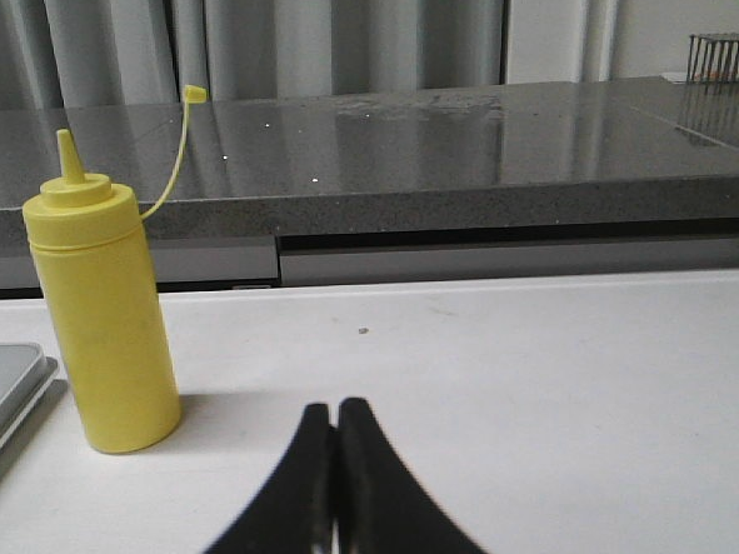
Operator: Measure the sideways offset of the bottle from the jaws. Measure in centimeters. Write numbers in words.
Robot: left by fourteen centimetres
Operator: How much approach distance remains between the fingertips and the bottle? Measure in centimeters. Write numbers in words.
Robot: twenty-two centimetres
